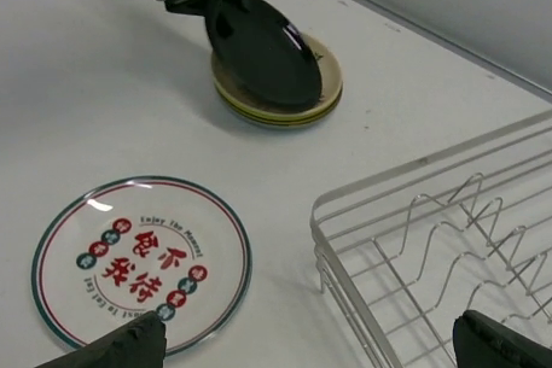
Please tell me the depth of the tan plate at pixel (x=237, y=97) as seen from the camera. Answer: 50.3 cm
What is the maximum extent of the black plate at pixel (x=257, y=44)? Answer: 13.5 cm
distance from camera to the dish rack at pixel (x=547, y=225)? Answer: 51.0 cm
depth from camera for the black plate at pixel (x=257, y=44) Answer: 50.5 cm
